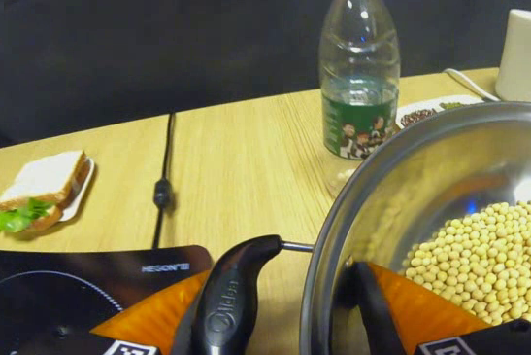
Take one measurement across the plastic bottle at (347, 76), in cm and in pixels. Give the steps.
Real size ≈ 5.8 cm
Opposite edges: (319, 78), (399, 75)
Apparent size = √((399 − 319)² + (78 − 75)²) = 80 px
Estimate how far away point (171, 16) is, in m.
0.421
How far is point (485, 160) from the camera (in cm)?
17.6
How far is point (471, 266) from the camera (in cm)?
14.9
